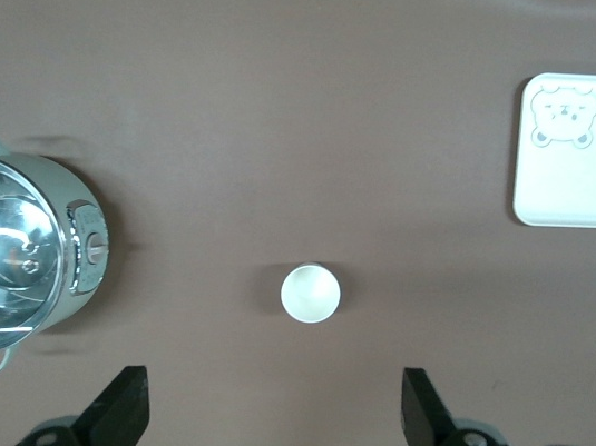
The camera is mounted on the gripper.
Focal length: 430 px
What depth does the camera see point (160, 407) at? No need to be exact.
I'd say 66 centimeters.
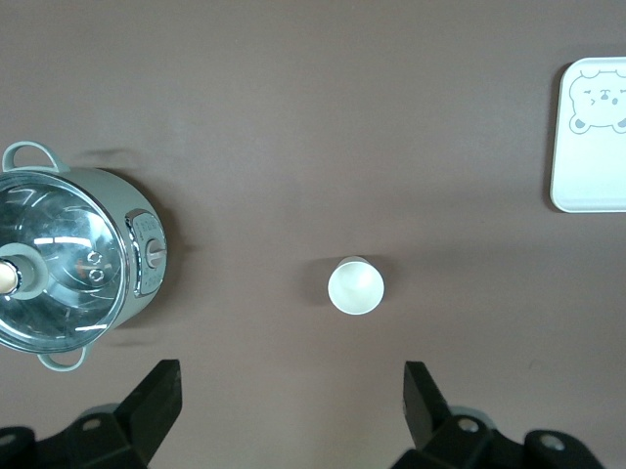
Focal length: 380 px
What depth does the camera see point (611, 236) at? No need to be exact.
I'd say 59 centimeters.
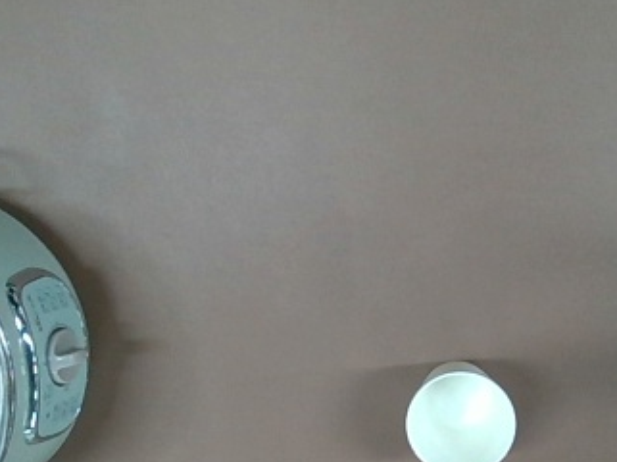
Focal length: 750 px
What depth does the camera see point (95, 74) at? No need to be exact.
I'd say 61 centimeters.
